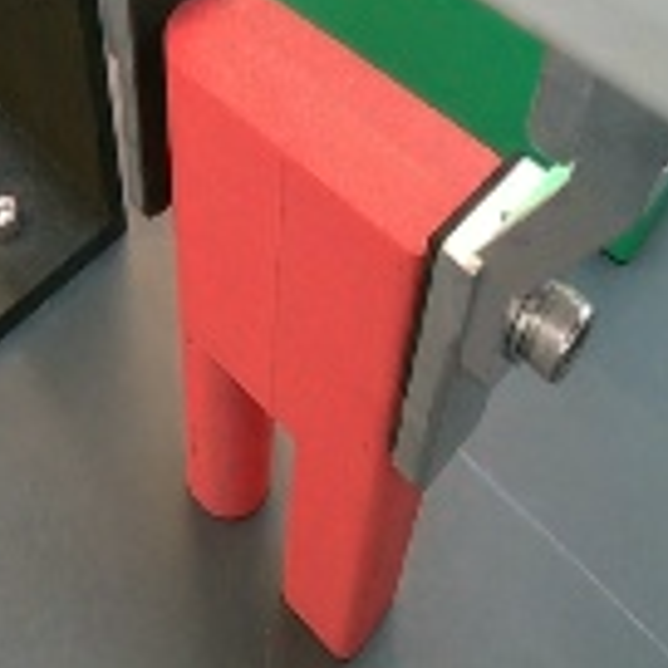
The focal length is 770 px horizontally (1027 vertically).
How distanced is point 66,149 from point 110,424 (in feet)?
0.24

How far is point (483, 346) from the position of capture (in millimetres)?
115

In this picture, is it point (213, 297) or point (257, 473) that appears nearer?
point (213, 297)

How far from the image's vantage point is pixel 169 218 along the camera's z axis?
0.26m

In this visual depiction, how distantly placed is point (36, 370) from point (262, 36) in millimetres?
122

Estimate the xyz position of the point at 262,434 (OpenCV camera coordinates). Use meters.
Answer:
(-0.018, 0.019, 0.193)

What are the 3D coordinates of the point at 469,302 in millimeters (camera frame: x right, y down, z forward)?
(18, -3, 109)

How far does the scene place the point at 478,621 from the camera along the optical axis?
0.20m

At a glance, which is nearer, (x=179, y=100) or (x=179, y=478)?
(x=179, y=100)

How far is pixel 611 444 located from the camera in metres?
0.23

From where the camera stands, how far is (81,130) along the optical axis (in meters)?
0.23

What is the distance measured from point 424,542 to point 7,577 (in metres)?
0.11

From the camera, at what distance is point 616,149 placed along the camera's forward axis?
9.8 centimetres

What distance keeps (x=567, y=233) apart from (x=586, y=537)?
0.415ft

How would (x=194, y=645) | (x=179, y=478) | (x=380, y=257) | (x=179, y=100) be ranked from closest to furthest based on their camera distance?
1. (x=380, y=257)
2. (x=179, y=100)
3. (x=194, y=645)
4. (x=179, y=478)

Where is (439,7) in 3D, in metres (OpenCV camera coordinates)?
(0.034, -0.080, 0.268)

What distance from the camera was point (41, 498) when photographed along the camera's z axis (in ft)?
0.66

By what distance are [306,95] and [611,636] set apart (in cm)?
13.4

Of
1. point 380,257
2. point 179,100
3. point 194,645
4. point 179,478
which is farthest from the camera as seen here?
point 179,478

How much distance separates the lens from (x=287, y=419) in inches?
6.19

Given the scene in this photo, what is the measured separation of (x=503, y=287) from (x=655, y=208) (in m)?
0.18

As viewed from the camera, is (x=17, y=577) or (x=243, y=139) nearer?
(x=243, y=139)

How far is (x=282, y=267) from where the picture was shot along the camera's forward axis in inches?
5.40
